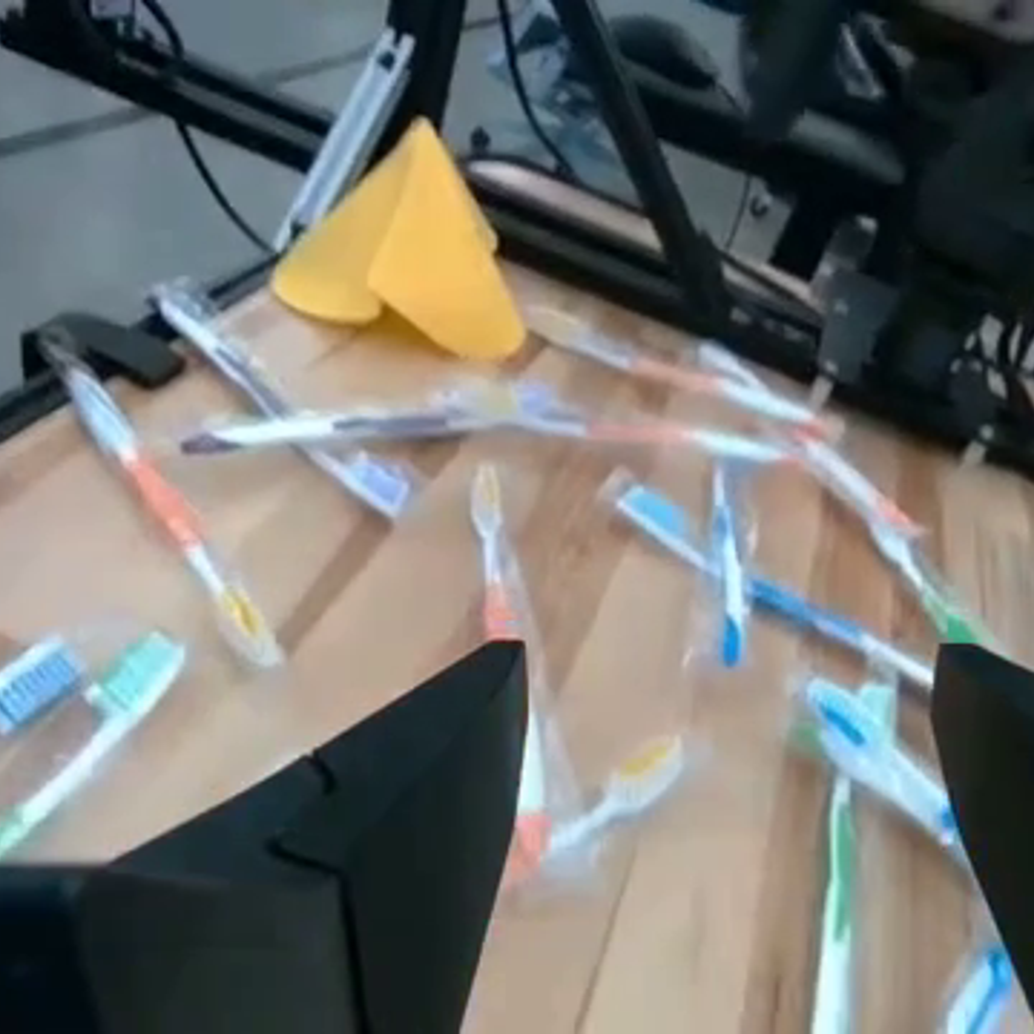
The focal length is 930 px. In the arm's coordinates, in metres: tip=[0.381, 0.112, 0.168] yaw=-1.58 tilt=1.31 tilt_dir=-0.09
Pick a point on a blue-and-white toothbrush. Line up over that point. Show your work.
Blue-and-white toothbrush: at (15, 699)
Going straight down, the gripper lands: below the image
Gap right in the image ≈ -0.146 m
Gap up in the image ≈ 0.107 m
Image right, in the arm's axes = (cos(yaw), sin(yaw)) = (cos(-1.58), sin(-1.58)) = (-0.009, -1.000)
Image up, in the arm's axes = (-sin(yaw), cos(yaw)) = (1.000, -0.009)
Move = gap right × image right + gap up × image up = -0.146 × (-0.009, -1.000) + 0.107 × (1.000, -0.009) = (0.108, 0.145) m
Target = tip + move = (0.381, 0.112) + (0.108, 0.145) = (0.489, 0.257) m
Distance to move = √(0.108² + 0.145²) = 0.181 m
Already lined up (within 0.02 m)? 0.181 ≥ 0.02, so no
